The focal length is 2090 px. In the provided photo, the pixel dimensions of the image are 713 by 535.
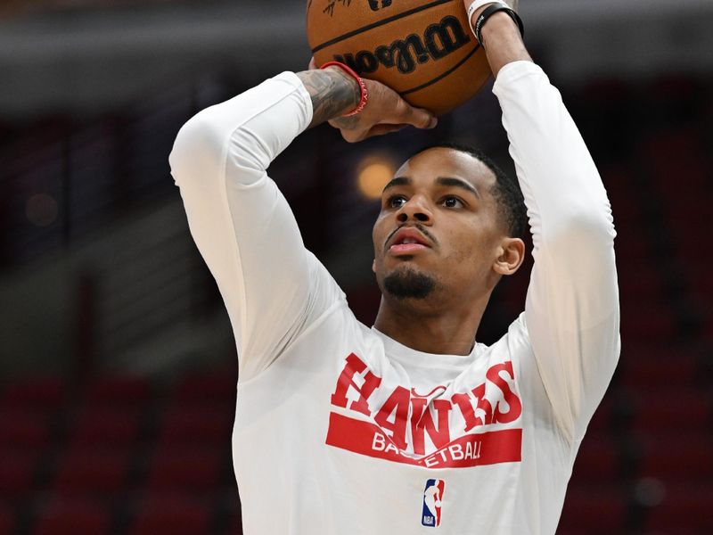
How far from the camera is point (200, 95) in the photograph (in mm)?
18812

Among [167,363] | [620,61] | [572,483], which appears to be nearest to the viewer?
[572,483]

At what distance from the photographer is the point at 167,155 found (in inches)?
723

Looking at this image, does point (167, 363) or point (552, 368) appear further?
point (167, 363)

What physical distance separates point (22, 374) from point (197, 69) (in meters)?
3.95

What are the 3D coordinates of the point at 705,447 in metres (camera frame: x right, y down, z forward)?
(2.12, 1.09, 12.73)

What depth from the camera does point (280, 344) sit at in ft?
14.6

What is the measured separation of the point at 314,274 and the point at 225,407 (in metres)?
10.4

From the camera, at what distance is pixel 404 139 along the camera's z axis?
57.9ft

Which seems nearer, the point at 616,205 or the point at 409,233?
the point at 409,233

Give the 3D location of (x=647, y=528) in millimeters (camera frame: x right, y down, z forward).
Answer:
(1647, 1475, 11852)

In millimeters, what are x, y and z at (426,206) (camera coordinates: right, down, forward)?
(161, -140, 4805)

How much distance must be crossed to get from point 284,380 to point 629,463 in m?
8.59

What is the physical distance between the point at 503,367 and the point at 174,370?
1235cm

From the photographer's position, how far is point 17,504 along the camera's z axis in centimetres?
1380

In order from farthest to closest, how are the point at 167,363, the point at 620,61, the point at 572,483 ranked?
1. the point at 620,61
2. the point at 167,363
3. the point at 572,483

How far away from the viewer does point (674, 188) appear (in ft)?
57.8

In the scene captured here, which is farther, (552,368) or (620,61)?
(620,61)

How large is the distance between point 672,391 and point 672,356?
1.82 ft

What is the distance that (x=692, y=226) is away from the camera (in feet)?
54.9

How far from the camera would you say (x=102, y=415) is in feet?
50.3

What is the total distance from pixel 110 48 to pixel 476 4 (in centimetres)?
1525

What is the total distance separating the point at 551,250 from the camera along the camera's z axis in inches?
167
